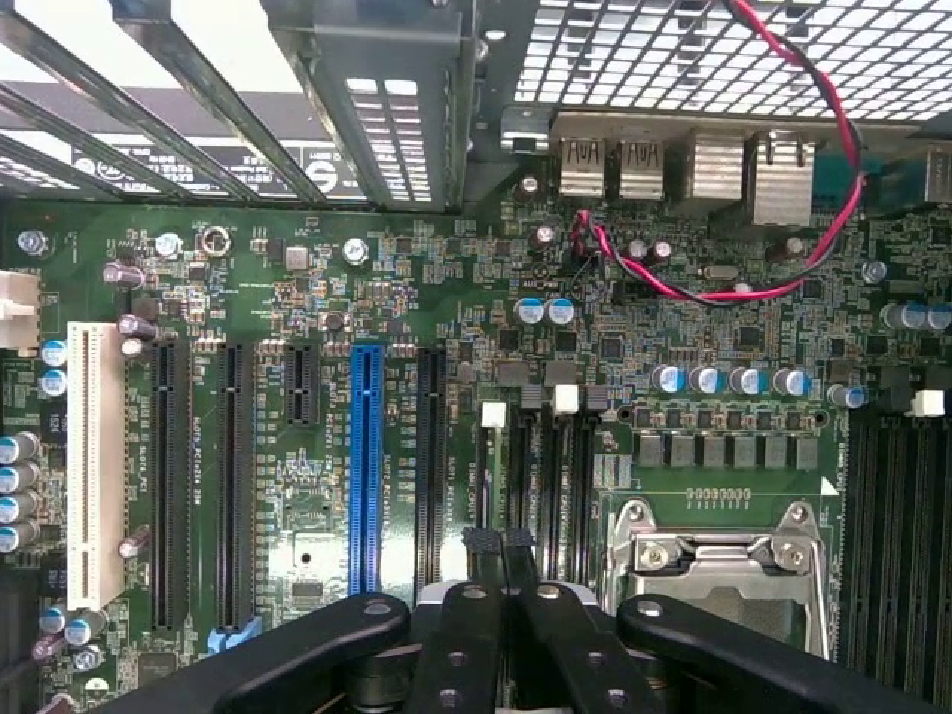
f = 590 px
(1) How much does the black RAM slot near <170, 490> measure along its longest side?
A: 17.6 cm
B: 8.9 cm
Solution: B
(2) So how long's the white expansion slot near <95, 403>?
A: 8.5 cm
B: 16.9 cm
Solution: A
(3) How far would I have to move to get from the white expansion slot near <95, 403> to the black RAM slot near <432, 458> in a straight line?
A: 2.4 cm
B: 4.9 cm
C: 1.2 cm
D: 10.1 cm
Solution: D
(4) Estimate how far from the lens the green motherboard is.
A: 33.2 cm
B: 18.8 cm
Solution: B
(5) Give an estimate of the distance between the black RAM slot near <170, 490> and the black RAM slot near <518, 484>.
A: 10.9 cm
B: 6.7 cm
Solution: A
